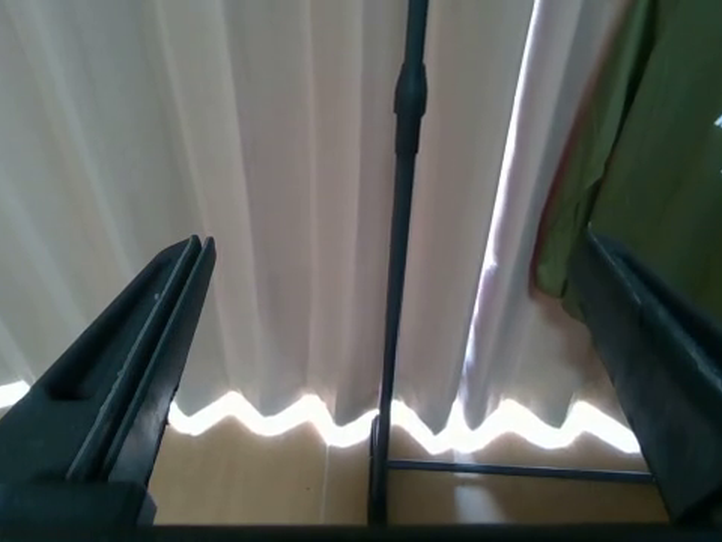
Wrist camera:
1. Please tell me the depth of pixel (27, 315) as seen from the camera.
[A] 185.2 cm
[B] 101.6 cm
[B] 101.6 cm
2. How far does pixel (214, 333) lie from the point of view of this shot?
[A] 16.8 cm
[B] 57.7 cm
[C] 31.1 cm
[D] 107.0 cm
[D] 107.0 cm
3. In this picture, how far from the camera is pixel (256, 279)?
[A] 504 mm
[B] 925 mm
[B] 925 mm
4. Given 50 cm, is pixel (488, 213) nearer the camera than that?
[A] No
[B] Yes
[A] No
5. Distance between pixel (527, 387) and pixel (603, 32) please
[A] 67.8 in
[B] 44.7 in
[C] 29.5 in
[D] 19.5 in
[C] 29.5 in
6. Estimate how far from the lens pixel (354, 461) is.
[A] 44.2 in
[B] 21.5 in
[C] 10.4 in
[A] 44.2 in
